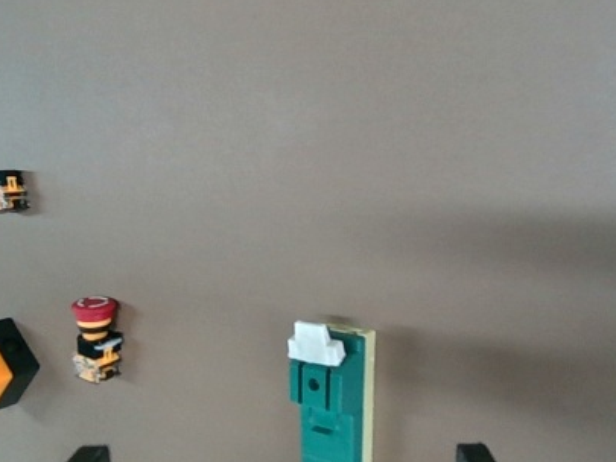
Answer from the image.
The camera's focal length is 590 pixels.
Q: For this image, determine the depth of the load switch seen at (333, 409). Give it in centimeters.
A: 38.3cm, roughly.
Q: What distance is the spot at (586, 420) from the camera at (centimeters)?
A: Around 34.3cm.
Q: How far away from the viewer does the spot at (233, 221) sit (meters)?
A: About 0.472m from the camera.
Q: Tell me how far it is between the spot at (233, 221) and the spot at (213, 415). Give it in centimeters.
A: Straight line: 17.2cm.
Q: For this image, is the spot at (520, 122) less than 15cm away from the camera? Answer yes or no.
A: No
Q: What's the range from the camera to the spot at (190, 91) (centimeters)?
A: About 48.4cm.
